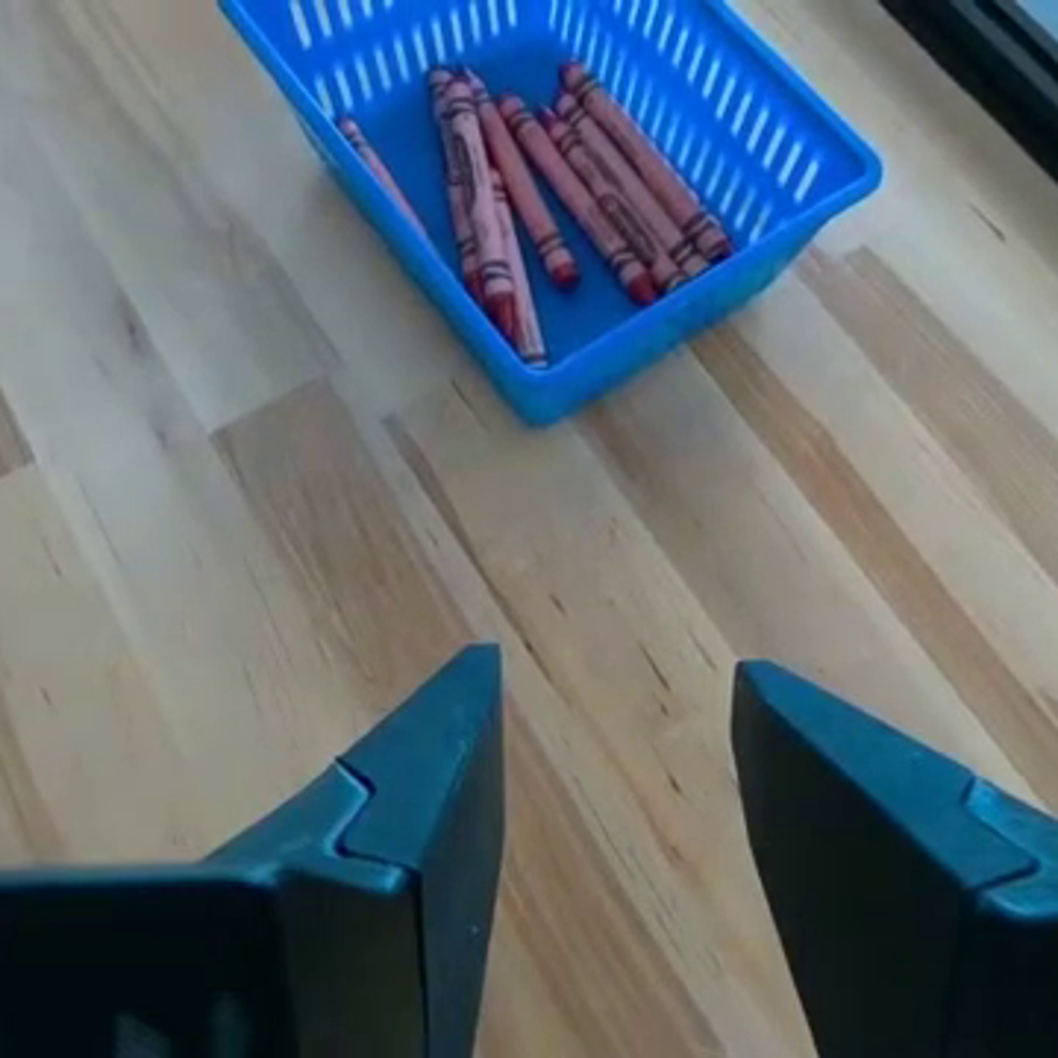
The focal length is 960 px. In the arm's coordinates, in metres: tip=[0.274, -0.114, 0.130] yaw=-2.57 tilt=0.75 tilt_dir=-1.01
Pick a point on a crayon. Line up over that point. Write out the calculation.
Crayon: at (662, 177)
Where the gripper would land: (591, 816)
Gap right in the picture ≈ 0.024 m
Gap up in the picture ≈ 0.188 m
Picture right, in the arm's axes = (cos(yaw), sin(yaw)) = (cos(-2.57), sin(-2.57)) = (-0.841, -0.541)
Picture up, in the arm's axes = (-sin(yaw), cos(yaw)) = (0.541, -0.841)
Move = gap right · picture right + gap up · picture up = 0.024 · (-0.841, -0.541) + 0.188 · (0.541, -0.841) = (0.082, -0.171) m
Target = tip + move = (0.274, -0.114) + (0.082, -0.171) = (0.356, -0.285) m
Distance to move = √(0.082² + (-0.171)²) = 0.190 m
Lined up before the move (within 0.02 m)? 0.190 ≥ 0.02, so no
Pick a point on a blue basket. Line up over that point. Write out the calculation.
Blue basket: at (780, 166)
Where the gripper would land: (591, 816)
Gap right in the picture ≈ 0.054 m
Gap up in the picture ≈ 0.172 m
Picture right, in the arm's axes = (cos(yaw), sin(yaw)) = (cos(-2.57), sin(-2.57)) = (-0.841, -0.541)
Picture up, in the arm's axes = (-sin(yaw), cos(yaw)) = (0.541, -0.841)
Move = gap right · picture right + gap up · picture up = 0.054 · (-0.841, -0.541) + 0.172 · (0.541, -0.841) = (0.048, -0.174) m
Target = tip + move = (0.274, -0.114) + (0.048, -0.174) = (0.322, -0.288) m
Distance to move = √(0.048² + (-0.174)²) = 0.180 m
Lined up before the move (within 0.02 m)? 0.180 ≥ 0.02, so no
